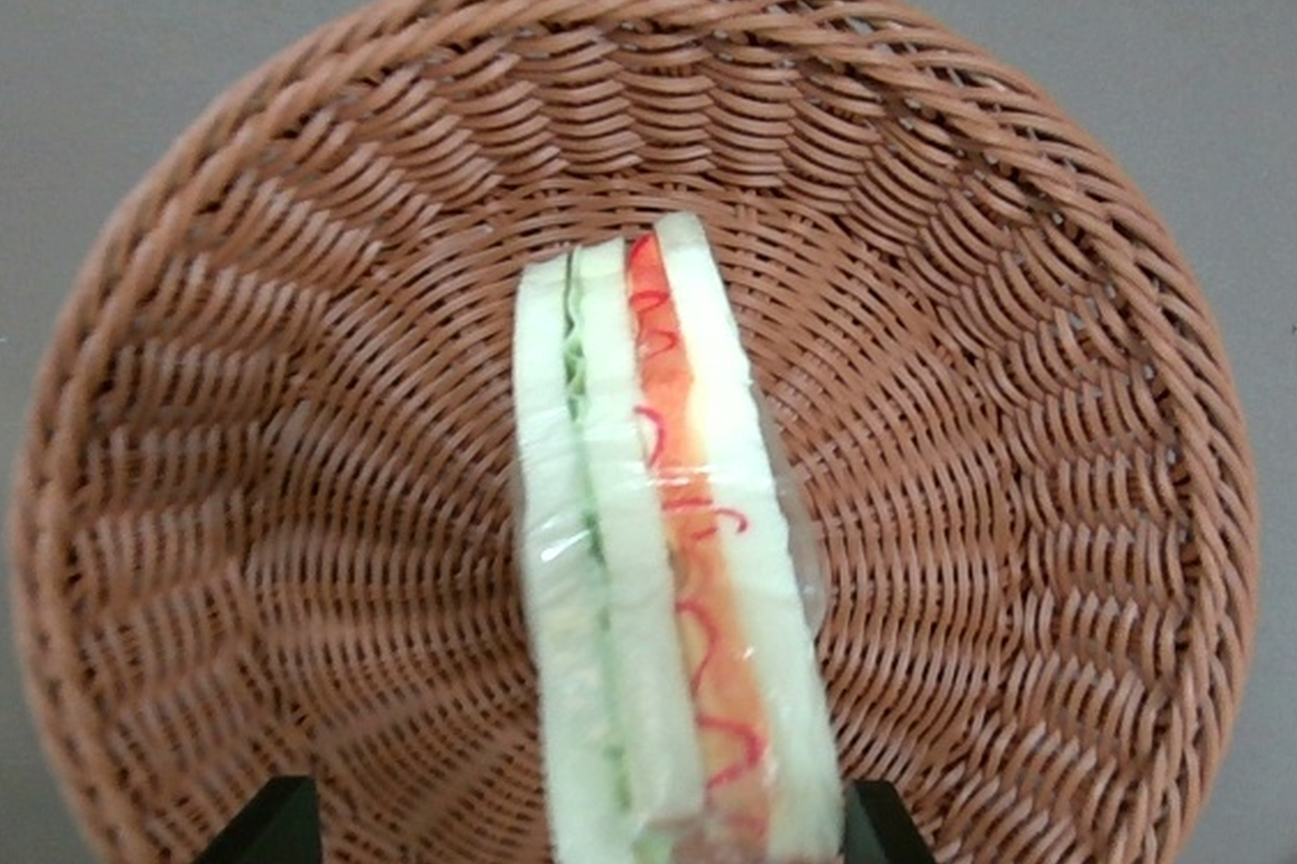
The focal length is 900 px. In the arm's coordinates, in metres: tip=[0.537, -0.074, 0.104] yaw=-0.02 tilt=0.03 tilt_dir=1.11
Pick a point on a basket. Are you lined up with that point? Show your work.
Basket: at (268, 565)
Where the gripper would land: (589, 793)
Gap right in the image: about -0.096 m
Gap up in the image: about 0.024 m
Image right, in the arm's axes = (cos(yaw), sin(yaw)) = (cos(-0.02), sin(-0.02)) = (1.000, -0.020)
Image up, in the arm's axes = (-sin(yaw), cos(yaw)) = (0.020, 1.000)
Move = gap right * image right + gap up * image up = -0.096 * (1.000, -0.020) + 0.024 * (0.020, 1.000) = (-0.096, 0.026) m
Target = tip + move = (0.537, -0.074) + (-0.096, 0.026) = (0.441, -0.048) m
Length of the move = sqrt((-0.096)^2 + 0.026^2) = 0.099 m
Lined up (within 0.02 m)? 0.099 >= 0.02, so no
